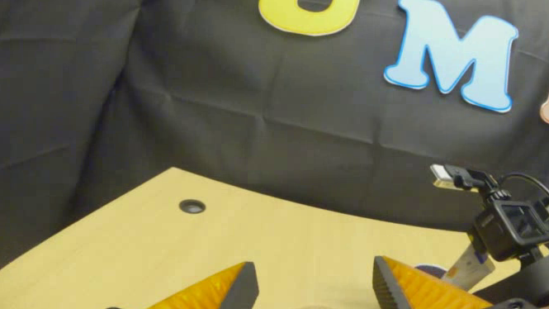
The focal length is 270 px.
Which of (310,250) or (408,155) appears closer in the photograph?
(310,250)

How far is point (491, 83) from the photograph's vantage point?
605 millimetres

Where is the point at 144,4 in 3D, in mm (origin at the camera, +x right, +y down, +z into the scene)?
(-637, -762, 930)

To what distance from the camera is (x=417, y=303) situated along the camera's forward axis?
85 millimetres

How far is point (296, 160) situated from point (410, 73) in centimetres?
48.8

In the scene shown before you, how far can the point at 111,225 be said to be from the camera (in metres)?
0.492

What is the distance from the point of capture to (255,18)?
777 mm

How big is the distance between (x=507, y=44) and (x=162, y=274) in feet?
3.844

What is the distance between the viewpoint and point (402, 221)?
81.6 centimetres

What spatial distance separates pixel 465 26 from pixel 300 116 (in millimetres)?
657

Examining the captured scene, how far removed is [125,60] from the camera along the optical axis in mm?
1029

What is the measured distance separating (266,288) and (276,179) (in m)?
0.529

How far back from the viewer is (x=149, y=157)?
1.102m

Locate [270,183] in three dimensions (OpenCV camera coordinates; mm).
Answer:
(-16, 117, 928)

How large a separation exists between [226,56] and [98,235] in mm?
731

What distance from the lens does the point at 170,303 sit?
3.95 inches

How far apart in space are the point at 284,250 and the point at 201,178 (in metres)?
0.409

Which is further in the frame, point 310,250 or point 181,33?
point 181,33

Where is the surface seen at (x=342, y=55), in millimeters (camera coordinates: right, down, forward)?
(198, -342, 732)

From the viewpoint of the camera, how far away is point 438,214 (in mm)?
765

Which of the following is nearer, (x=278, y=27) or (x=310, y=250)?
(x=310, y=250)
